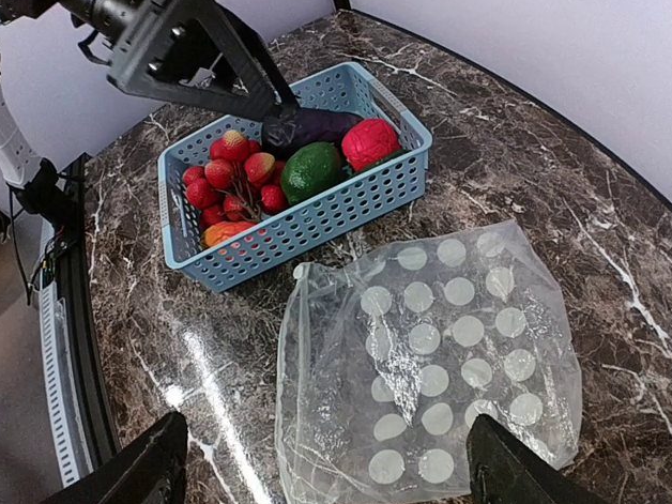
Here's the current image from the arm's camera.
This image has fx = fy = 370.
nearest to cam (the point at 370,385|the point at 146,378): the point at 370,385
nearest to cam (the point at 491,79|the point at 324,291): the point at 324,291
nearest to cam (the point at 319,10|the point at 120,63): the point at 120,63
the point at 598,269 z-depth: 31.6 cm
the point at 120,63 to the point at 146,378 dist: 35.3 cm
